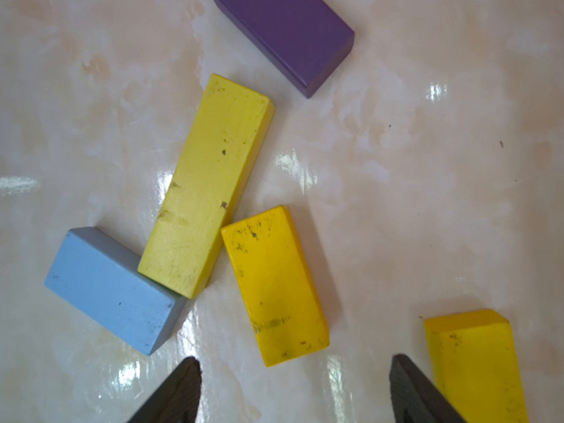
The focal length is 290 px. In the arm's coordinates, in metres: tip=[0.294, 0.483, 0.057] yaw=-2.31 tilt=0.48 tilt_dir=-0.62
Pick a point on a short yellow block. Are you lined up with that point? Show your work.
Short yellow block: at (276, 287)
Going straight down, the gripper lands at: (295, 338)
Error right in the picture ~ -0.008 m
Error up in the picture ~ 0.021 m
Picture right, in the arm's axes = (cos(yaw), sin(yaw)) = (cos(-2.31), sin(-2.31)) = (-0.674, -0.739)
Picture up, in the arm's axes = (-sin(yaw), cos(yaw)) = (0.739, -0.674)
Move = error right * picture right + error up * picture up = -0.008 * (-0.674, -0.739) + 0.021 * (0.739, -0.674) = (0.021, -0.008) m
Goal = tip + move = (0.294, 0.483) + (0.021, -0.008) = (0.315, 0.475) m
Length of the move = sqrt(0.021**2 + (-0.008)**2) = 0.022 m
Lined up (within 0.02 m)? 0.022 >= 0.02, so no
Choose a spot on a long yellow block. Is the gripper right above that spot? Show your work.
Long yellow block: at (206, 180)
Going straight down, the gripper lands at: (295, 338)
Error right in the picture ~ -0.041 m
Error up in the picture ~ 0.064 m
Picture right, in the arm's axes = (cos(yaw), sin(yaw)) = (cos(-2.31), sin(-2.31)) = (-0.674, -0.739)
Picture up, in the arm's axes = (-sin(yaw), cos(yaw)) = (0.739, -0.674)
Move = error right * picture right + error up * picture up = -0.041 * (-0.674, -0.739) + 0.064 * (0.739, -0.674) = (0.075, -0.013) m
Goal = tip + move = (0.294, 0.483) + (0.075, -0.013) = (0.369, 0.470) m
Length of the move = sqrt(0.075**2 + (-0.013)**2) = 0.076 m
Lined up (within 0.02 m)? 0.076 >= 0.02, so no
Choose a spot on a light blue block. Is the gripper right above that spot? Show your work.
Light blue block: at (111, 289)
Going straight down, the gripper lands at: (295, 338)
Error right in the picture ~ -0.087 m
Error up in the picture ~ 0.017 m
Picture right, in the arm's axes = (cos(yaw), sin(yaw)) = (cos(-2.31), sin(-2.31)) = (-0.674, -0.739)
Picture up, in the arm's axes = (-sin(yaw), cos(yaw)) = (0.739, -0.674)
Move = error right * picture right + error up * picture up = -0.087 * (-0.674, -0.739) + 0.017 * (0.739, -0.674) = (0.071, 0.053) m
Goal = tip + move = (0.294, 0.483) + (0.071, 0.053) = (0.365, 0.536) m
Length of the move = sqrt(0.071**2 + 0.053**2) = 0.089 m
Lined up (within 0.02 m)? 0.089 >= 0.02, so no
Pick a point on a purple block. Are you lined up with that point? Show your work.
Purple block: at (282, 24)
Going straight down, the gripper lands at: (295, 338)
Error right in the picture ~ -0.007 m
Error up in the picture ~ 0.126 m
Picture right, in the arm's axes = (cos(yaw), sin(yaw)) = (cos(-2.31), sin(-2.31)) = (-0.674, -0.739)
Picture up, in the arm's axes = (-sin(yaw), cos(yaw)) = (0.739, -0.674)
Move = error right * picture right + error up * picture up = -0.007 * (-0.674, -0.739) + 0.126 * (0.739, -0.674) = (0.098, -0.080) m
Goal = tip + move = (0.294, 0.483) + (0.098, -0.080) = (0.392, 0.403) m
Length of the move = sqrt(0.098**2 + (-0.080)**2) = 0.127 m
Lined up (within 0.02 m)? 0.127 >= 0.02, so no
